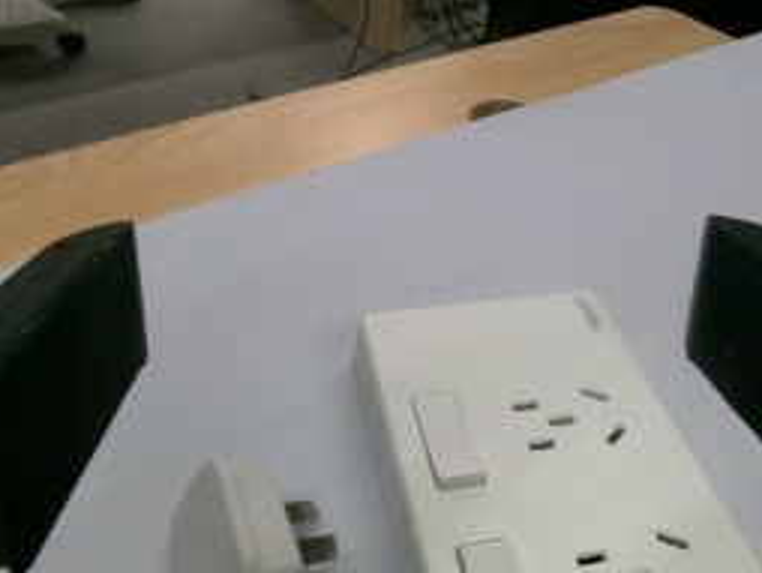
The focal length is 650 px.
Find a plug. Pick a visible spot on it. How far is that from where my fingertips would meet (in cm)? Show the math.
Where the fingertips would meet: pixel (401, 256), depth ≈ 11.4 cm
Plug: pixel (235, 520), depth ≈ 15.1 cm
Forward = object depth - fingertip depth = 15.1 - 11.4 = 3.7 cm
Right of the fingertips ≈ -3.5 cm
Down from the fingertips ≈ 6.4 cm
Straight-line distance = √(forward² + right² + down²) = √(3.7² + (-3.5)² + 6.4²) = 8.2 cm
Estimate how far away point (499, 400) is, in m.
0.20
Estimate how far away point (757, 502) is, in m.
0.20
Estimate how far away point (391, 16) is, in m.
1.58
